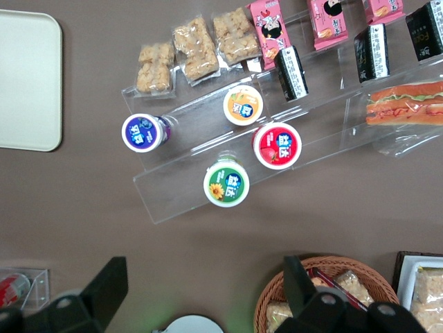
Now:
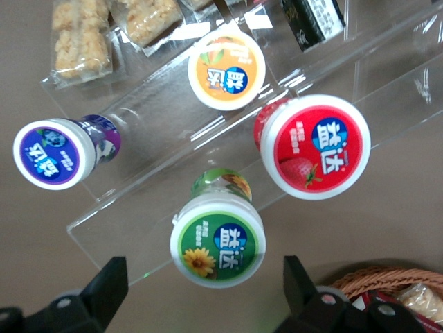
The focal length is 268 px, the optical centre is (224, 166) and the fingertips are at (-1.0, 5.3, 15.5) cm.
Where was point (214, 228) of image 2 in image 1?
[226, 174]
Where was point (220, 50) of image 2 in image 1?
[241, 94]
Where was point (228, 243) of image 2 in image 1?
[232, 183]
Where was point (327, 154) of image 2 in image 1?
[282, 148]
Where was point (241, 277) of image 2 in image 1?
[235, 202]
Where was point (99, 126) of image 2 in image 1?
[163, 123]
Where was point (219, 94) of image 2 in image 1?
[237, 116]
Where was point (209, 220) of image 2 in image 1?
[225, 170]
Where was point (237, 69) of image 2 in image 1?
[248, 105]
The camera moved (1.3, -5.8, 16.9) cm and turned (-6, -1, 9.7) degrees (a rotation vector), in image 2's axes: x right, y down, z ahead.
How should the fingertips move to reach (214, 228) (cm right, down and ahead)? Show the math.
In image 1: (226, 174)
Lens distortion: small
Corrected for the turn = (226, 174) rotated by (6, 1, -9.7) degrees = (230, 145)
Shift in y = 145 - 228 = -83 px
Pixels from centre = 145 - 166 = -21 px
Depth = (focal length * move down - pixels from centre * move ahead) / shift = (268 * (-5.8) - (-21) * 16.9) / (-83) = (-1554.4 - (-354.9)) / (-83) = -1199.5 / (-83) = 14.5 cm
Right of the camera = (x - centre x) * depth / focal length = (214 - 224) * 14.5 / 268 = -0.5 cm
Down from the camera = (y - centre y) * depth / focal length = (228 - 166) * 14.5 / 268 = 3.4 cm
From the fingertips = (right, down, depth) - fingertips = (-0.5, 3.4, 14.5) - (-1.0, 5.3, 15.5) = (0.5, -1.9, -1.0) cm
Between the fingers? no
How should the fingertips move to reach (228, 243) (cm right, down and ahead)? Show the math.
In image 1: (232, 183)
Lens distortion: small
Corrected for the turn = (232, 183) rotated by (6, 1, -9.7) degrees = (237, 153)
Shift in y = 153 - 243 = -90 px
Pixels from centre = 153 - 166 = -13 px
Depth = (focal length * move down - pixels from centre * move ahead) / shift = (268 * (-5.8) - (-13) * 16.9) / (-90) = (-1554.4 - (-219.7)) / (-90) = -1334.7 / (-90) = 14.8 cm
Right of the camera = (x - centre x) * depth / focal length = (228 - 224) * 14.8 / 268 = 0.2 cm
Down from the camera = (y - centre y) * depth / focal length = (243 - 166) * 14.8 / 268 = 4.3 cm
From the fingertips = (right, down, depth) - fingertips = (0.2, 4.3, 14.8) - (-1.0, 5.3, 15.5) = (1.2, -1.0, -0.7) cm
Between the fingers? maybe
